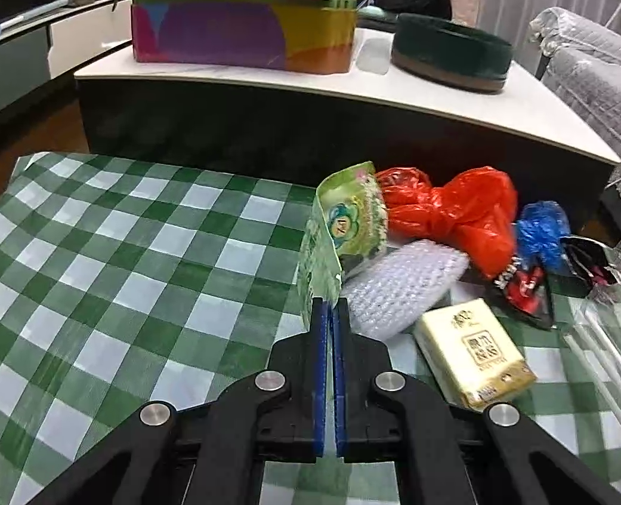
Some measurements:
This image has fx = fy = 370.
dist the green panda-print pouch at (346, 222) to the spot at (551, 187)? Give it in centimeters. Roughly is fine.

25 centimeters or so.

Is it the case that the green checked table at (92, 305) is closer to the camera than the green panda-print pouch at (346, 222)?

no

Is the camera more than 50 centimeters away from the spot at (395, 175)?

no

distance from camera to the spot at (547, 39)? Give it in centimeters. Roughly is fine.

About 116 centimeters from the camera.

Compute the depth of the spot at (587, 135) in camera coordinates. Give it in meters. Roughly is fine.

Its depth is about 0.30 meters.

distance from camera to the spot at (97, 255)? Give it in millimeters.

Its depth is about 264 millimeters.

